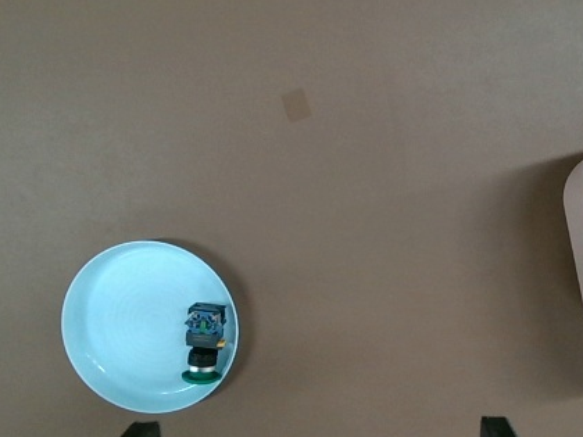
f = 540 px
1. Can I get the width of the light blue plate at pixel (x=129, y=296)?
Around 18.3 cm
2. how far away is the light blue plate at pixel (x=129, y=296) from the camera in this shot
Around 56.9 cm
